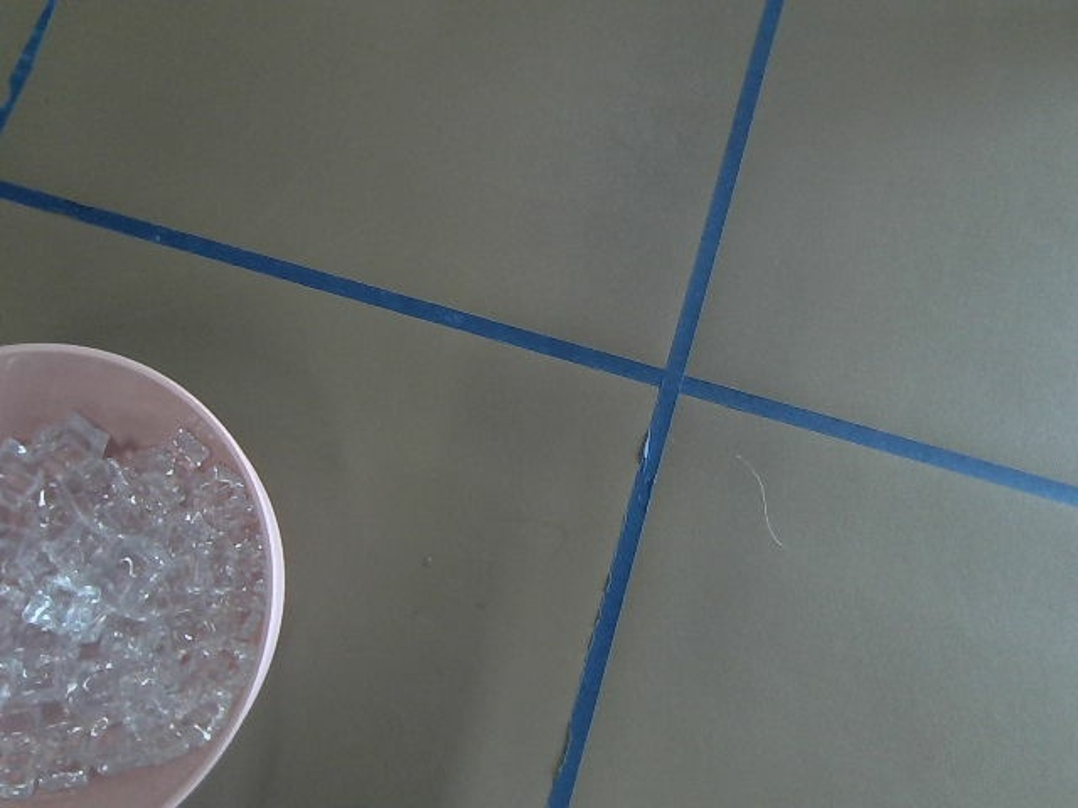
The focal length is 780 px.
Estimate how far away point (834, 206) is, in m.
0.432
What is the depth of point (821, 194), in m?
0.434
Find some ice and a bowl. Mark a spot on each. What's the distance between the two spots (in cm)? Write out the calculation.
Ice: at (132, 556), depth: about 34.2 cm
Bowl: at (46, 379), depth: about 33.4 cm
Difference across the image: about 8.4 cm
Depth difference = 34.2 - 33.4 = 0.8 cm
Distance = sqrt(difference across the image^2 + depth difference^2) = sqrt(8.4^2 + 0.8^2) = 8.4 cm
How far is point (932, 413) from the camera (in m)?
0.411
